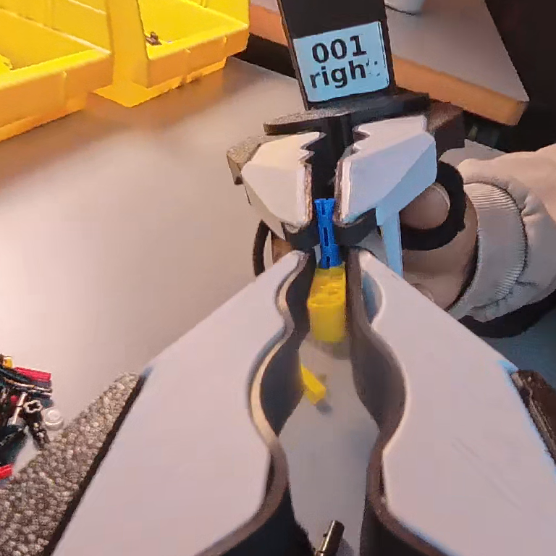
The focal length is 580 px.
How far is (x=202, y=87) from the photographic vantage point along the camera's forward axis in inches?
24.82

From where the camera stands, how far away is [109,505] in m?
0.074

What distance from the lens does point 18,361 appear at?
0.290 metres

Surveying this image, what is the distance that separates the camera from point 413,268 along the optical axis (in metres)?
0.274

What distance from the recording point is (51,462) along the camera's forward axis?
3.21 inches

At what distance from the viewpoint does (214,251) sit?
401 mm
